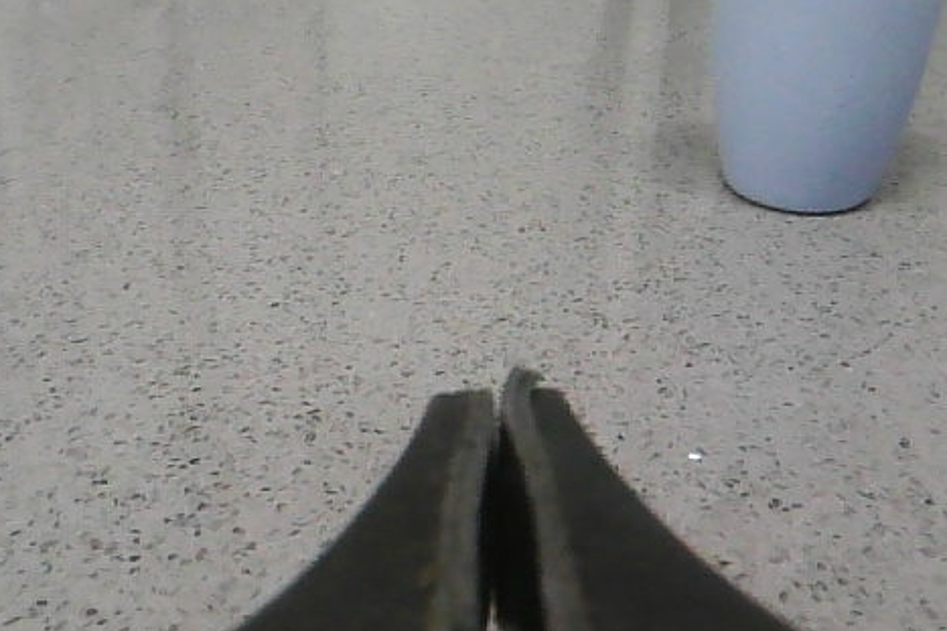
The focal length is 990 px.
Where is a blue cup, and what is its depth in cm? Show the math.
Pixel: (832, 39)
Endpoints: (713, 37), (931, 47)
Size in pixels = √((931 − 713)² + (47 − 37)²) = 218 px
Actual size ≈ 6.9 cm
Depth = focal length × actual size / size in pixels = 990 × 6.9 / 218 = 31.3 cm
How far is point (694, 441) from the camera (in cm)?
23.8
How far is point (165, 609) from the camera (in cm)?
19.3
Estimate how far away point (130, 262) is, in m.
0.321
